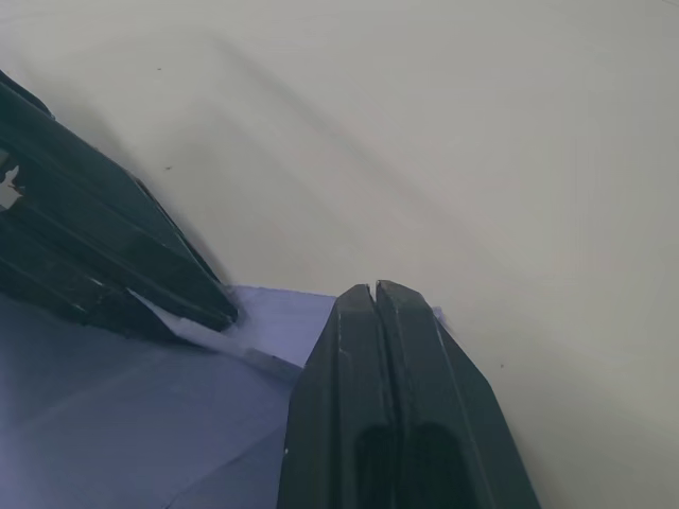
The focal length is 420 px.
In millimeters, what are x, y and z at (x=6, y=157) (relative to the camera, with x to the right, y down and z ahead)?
(-73, -21, 90)

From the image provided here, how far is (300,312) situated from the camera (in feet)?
0.337

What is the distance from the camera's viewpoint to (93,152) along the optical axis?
0.288 ft

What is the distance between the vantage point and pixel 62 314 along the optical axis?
0.092 meters

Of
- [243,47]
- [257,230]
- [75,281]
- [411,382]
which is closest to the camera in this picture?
[411,382]

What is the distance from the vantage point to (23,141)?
9.1 cm

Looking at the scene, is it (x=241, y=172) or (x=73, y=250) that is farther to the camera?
(x=241, y=172)

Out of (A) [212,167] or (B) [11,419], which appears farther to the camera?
(A) [212,167]

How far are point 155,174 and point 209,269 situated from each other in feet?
0.168

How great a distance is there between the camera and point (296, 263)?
117 millimetres

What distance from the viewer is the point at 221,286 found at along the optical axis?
101 mm

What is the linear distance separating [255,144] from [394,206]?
56 millimetres

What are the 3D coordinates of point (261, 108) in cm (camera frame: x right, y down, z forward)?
(-3.0, -5.5, 16.0)

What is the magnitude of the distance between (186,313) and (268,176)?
0.061 m

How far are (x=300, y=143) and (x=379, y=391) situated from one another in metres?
0.107

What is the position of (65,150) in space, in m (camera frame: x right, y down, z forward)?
(-0.058, -0.022, 0.087)

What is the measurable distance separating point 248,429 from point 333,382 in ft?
0.109

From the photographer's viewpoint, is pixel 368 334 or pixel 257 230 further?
pixel 257 230

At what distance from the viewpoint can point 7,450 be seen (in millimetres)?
87

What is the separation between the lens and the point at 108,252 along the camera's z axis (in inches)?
3.32

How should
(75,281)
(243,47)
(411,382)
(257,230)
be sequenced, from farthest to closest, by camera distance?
1. (243,47)
2. (257,230)
3. (75,281)
4. (411,382)

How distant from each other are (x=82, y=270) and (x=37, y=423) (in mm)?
36

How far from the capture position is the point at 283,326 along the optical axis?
0.100m
